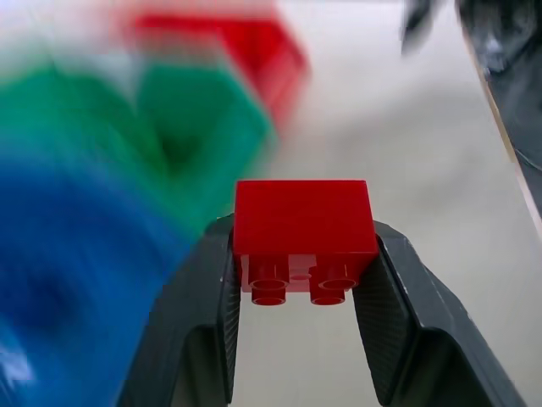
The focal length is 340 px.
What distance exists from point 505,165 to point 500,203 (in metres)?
0.047

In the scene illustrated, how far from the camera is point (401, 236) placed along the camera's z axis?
0.261ft

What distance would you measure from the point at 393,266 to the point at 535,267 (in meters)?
0.171

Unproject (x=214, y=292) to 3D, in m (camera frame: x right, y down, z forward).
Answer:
(-0.011, 0.017, 0.063)

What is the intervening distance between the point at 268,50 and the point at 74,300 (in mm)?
260

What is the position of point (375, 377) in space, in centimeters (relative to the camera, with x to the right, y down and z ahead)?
(2.3, 3.9, 7.4)

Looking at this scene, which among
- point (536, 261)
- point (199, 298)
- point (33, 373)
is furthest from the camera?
point (536, 261)

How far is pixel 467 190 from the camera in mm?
237

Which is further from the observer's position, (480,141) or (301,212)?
(480,141)

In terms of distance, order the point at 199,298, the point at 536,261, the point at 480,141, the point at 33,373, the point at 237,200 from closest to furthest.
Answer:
the point at 199,298
the point at 237,200
the point at 33,373
the point at 536,261
the point at 480,141

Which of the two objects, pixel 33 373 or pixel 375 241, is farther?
pixel 33 373

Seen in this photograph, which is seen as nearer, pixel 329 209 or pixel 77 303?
pixel 329 209

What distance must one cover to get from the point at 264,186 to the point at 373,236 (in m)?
0.029

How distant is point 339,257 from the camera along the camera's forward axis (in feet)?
0.249

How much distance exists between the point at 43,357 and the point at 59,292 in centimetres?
2.9

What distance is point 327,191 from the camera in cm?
8.3

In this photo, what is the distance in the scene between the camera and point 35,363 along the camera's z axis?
0.145 meters

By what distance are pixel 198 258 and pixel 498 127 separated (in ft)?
1.049

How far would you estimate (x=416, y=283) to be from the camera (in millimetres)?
65

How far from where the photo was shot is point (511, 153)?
0.865 feet

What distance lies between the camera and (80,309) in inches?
6.17

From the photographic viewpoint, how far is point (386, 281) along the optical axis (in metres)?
0.069

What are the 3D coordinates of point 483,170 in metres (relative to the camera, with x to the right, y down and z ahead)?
(0.162, -0.026, 0.251)
